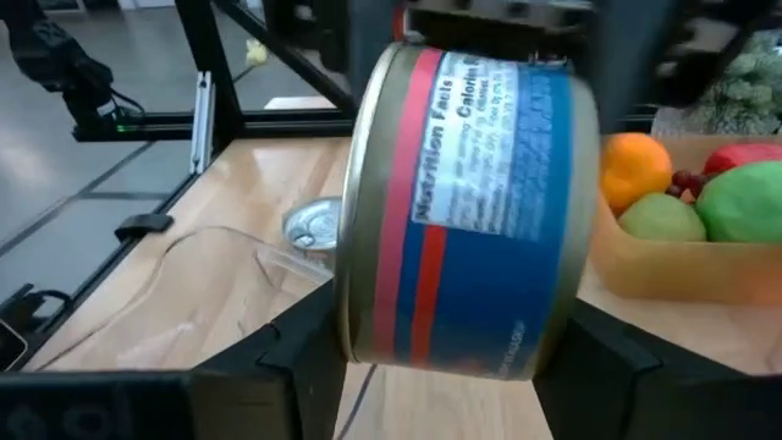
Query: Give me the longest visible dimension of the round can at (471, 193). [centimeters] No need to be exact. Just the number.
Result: 7
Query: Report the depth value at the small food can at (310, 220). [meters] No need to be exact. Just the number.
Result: 0.38
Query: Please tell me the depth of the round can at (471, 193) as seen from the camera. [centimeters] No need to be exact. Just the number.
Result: 7
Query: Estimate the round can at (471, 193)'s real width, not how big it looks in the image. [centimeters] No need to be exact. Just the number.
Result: 4
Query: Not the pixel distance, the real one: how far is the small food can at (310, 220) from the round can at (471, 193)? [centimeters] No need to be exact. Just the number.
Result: 33
